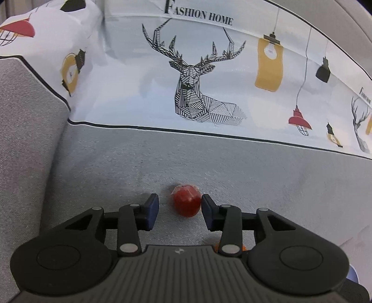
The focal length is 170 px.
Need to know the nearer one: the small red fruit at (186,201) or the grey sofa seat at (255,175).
small red fruit
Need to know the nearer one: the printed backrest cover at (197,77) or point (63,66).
point (63,66)
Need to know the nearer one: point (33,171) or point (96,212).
point (96,212)
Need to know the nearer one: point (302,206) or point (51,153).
point (51,153)
